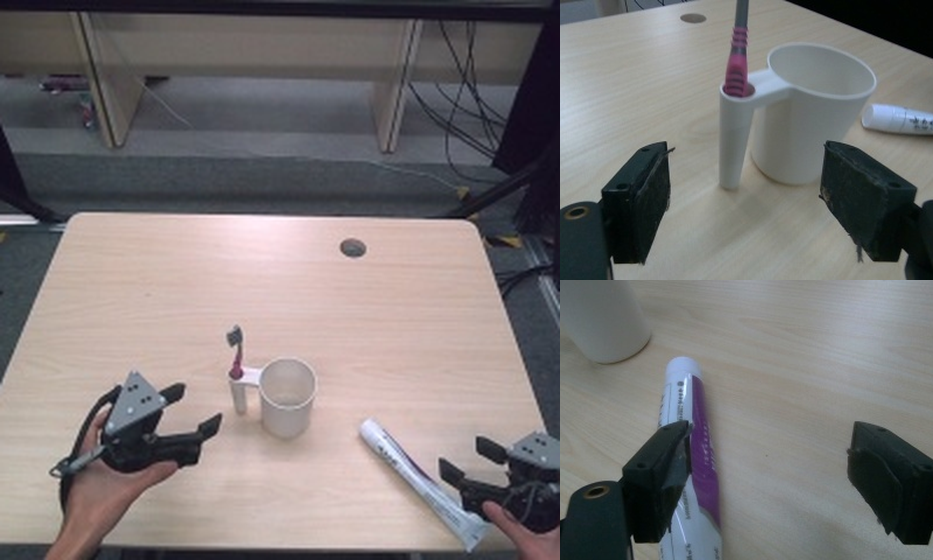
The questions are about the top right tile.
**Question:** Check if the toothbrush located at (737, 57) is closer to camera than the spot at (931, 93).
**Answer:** Yep

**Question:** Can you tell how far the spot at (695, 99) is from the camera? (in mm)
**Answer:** About 296 millimeters

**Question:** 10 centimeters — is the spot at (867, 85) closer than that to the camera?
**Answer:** Nope

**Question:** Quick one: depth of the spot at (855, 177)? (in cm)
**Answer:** About 8.4 centimeters

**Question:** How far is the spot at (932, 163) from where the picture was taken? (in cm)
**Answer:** About 27.5 centimeters

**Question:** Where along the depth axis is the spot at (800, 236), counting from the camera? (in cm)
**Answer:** About 19.6 centimeters

